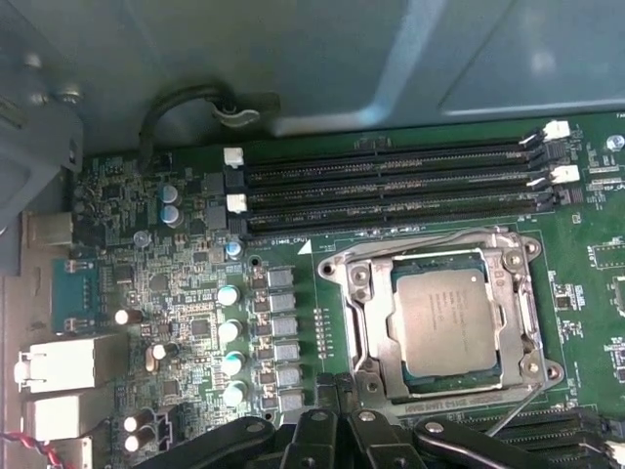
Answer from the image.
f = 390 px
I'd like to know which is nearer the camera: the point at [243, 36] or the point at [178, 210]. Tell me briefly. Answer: Looks like the point at [243, 36].
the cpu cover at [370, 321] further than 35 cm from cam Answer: no
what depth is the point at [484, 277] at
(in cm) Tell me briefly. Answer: About 16.8 cm from the camera.
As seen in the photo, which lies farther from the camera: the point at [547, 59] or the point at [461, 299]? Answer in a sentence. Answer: The point at [461, 299] is the more distant one.
